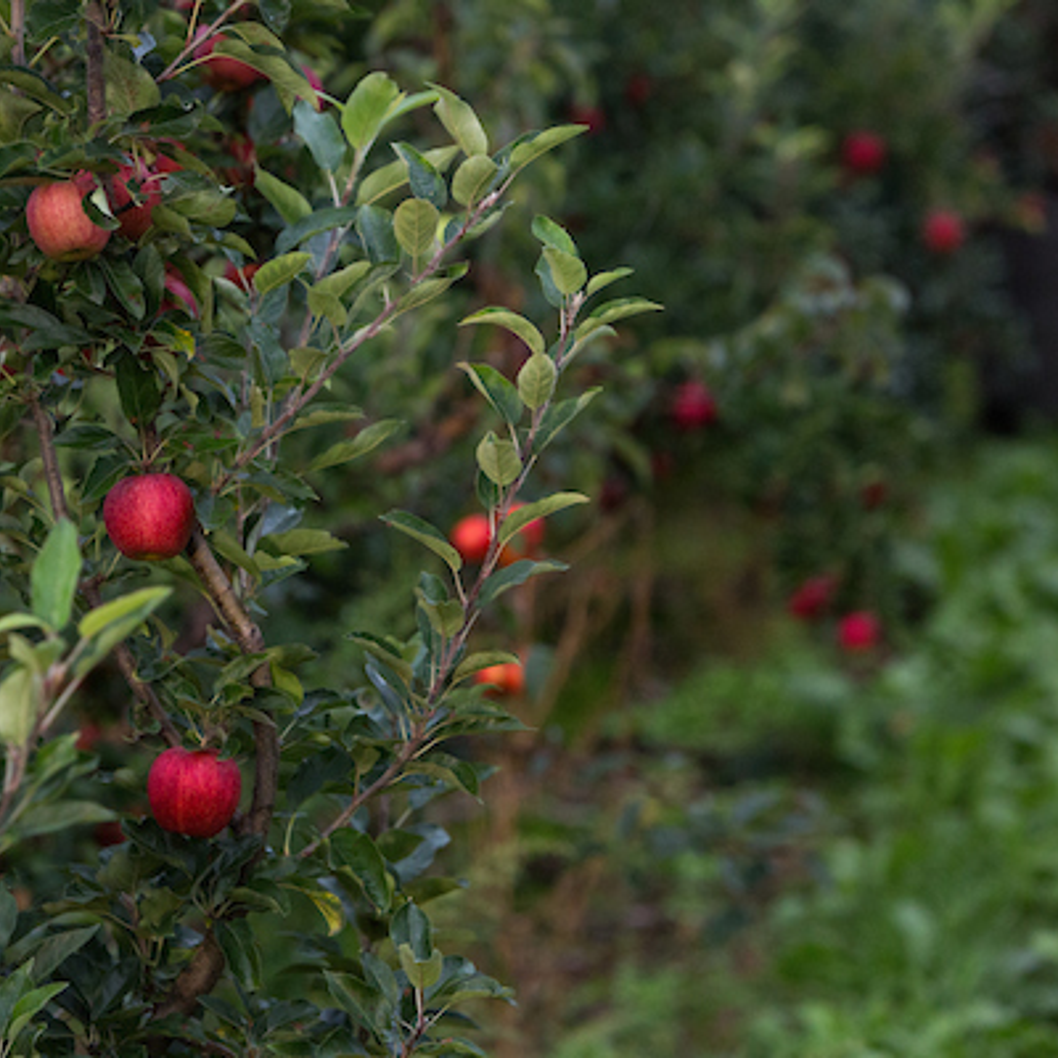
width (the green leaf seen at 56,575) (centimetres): 3
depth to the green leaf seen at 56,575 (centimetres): 133
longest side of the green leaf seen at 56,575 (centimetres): 7
